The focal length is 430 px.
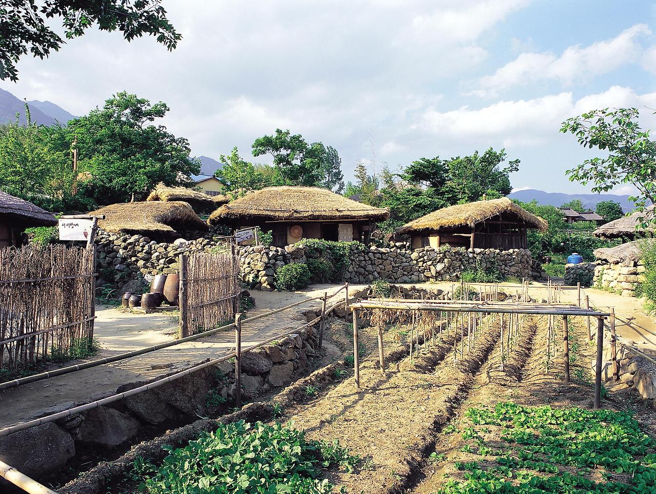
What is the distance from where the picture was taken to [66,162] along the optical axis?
2170 centimetres

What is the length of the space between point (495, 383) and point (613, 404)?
1.50 meters

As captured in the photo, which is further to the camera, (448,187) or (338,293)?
(448,187)

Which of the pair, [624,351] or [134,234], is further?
[134,234]

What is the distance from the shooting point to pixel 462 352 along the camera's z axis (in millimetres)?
7672

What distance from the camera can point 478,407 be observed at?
5508 millimetres

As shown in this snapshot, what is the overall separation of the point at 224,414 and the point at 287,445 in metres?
2.13

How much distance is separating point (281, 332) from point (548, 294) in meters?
6.88

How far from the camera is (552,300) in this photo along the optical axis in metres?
12.3

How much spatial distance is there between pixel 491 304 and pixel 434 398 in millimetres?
2026

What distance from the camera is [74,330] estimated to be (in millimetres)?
6340

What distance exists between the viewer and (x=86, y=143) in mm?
21859

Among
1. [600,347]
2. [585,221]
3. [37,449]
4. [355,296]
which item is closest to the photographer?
[37,449]

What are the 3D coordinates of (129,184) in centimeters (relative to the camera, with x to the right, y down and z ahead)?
(-990, -310, 2150)

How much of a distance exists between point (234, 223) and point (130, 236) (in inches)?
200

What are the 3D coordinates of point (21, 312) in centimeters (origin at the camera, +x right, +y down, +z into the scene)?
(-388, 83, 547)

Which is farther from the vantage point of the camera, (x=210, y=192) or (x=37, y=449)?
(x=210, y=192)

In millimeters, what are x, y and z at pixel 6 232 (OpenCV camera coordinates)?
(-7590, -345, 10180)

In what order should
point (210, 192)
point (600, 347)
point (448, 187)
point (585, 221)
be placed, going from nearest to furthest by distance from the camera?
point (600, 347)
point (448, 187)
point (585, 221)
point (210, 192)

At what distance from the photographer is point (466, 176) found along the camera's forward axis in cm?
2723

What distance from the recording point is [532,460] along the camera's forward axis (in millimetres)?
4062

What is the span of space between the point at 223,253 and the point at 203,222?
41.9 feet

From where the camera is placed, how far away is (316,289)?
1345cm
